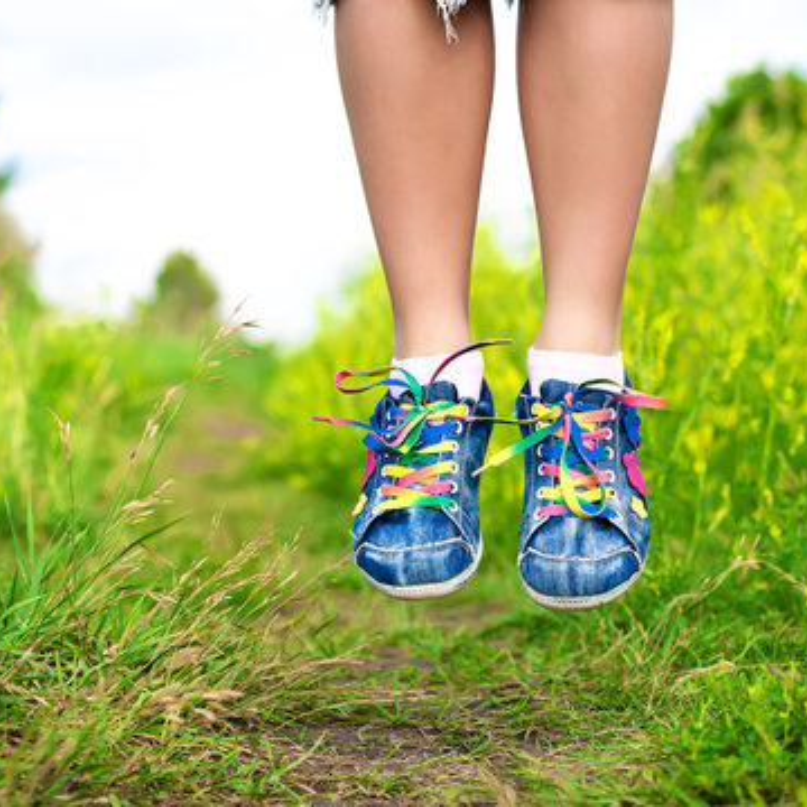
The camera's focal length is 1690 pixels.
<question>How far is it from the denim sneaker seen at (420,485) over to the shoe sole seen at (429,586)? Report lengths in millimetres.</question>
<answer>About 71 mm.</answer>
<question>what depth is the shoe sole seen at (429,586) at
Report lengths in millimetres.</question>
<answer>About 1156 mm.</answer>
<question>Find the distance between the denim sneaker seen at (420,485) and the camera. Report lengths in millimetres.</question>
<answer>About 1174 mm.</answer>
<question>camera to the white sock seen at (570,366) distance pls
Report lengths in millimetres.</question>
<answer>About 1172 mm.</answer>
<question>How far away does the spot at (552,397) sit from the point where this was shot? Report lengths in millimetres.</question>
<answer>About 1180 mm.</answer>
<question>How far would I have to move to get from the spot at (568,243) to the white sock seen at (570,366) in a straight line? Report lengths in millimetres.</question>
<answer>About 85 mm.</answer>
